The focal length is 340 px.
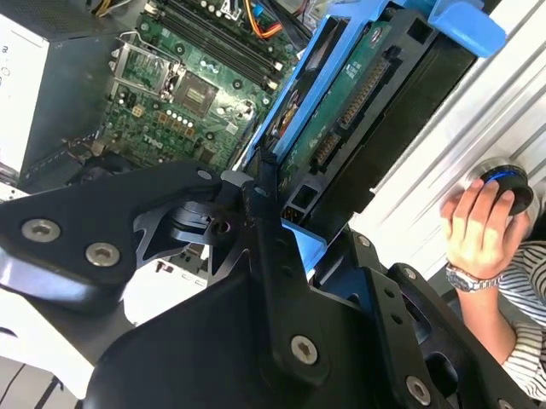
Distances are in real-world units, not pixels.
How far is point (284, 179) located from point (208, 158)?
1.068ft

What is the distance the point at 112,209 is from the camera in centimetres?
8.1

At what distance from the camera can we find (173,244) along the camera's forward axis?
0.108 m

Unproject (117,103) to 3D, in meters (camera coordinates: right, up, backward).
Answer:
(-0.191, 0.122, -0.414)

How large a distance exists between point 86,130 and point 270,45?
244 mm

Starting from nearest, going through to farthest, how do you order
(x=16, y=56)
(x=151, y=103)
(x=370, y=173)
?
(x=370, y=173) < (x=16, y=56) < (x=151, y=103)

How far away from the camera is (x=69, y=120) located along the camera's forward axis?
352mm

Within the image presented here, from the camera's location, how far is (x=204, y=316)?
71 millimetres

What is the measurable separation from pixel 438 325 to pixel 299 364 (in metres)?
0.062

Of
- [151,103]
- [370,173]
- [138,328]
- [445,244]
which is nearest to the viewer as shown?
[138,328]

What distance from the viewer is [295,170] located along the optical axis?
0.428ft

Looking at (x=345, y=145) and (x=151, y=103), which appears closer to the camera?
(x=345, y=145)

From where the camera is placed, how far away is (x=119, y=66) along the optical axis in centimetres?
37.2

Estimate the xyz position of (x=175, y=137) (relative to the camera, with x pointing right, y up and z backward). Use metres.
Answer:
(-0.124, 0.083, -0.435)

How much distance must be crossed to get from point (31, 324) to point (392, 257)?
1.746 ft

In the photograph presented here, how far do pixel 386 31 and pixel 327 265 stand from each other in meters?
0.084

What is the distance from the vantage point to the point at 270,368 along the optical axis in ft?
0.206

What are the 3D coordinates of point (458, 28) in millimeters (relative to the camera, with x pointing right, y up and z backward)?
(51, 47, -91)

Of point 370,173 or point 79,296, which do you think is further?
point 370,173

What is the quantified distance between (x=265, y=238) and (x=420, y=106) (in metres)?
0.064

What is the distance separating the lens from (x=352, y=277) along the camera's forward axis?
111mm

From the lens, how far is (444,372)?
0.095 meters

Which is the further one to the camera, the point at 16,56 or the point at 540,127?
the point at 540,127
